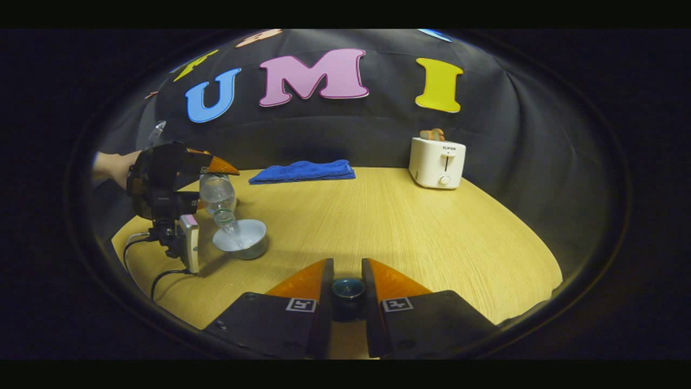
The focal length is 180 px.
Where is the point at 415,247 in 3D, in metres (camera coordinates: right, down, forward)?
(0.106, 0.085, 0.242)

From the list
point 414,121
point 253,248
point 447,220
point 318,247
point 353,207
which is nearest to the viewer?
point 253,248

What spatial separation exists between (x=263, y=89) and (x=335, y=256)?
0.640 meters

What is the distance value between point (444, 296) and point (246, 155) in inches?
30.35

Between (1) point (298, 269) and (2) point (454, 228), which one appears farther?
(2) point (454, 228)

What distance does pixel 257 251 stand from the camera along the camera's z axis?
214mm

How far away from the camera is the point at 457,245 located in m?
0.232

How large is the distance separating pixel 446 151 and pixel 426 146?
0.186 ft

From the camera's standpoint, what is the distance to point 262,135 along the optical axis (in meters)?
0.564

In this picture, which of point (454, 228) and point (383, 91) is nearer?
point (454, 228)

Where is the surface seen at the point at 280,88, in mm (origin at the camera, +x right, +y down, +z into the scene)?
(-230, -431, 450)

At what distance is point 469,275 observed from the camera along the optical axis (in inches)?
6.65

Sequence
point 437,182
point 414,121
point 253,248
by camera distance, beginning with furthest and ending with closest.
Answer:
point 414,121 > point 437,182 > point 253,248

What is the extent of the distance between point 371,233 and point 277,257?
0.158 m

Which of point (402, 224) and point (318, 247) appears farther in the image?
point (402, 224)

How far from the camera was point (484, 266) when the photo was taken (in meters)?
0.177

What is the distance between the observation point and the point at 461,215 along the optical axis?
31.7cm

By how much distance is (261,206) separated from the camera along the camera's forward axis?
383mm

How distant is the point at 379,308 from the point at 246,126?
72.4 cm

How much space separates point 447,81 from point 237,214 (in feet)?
2.608

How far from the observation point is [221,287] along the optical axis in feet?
0.507

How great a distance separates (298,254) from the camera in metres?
0.234

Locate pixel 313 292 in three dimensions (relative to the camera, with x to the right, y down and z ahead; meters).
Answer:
(-0.019, 0.061, 0.086)
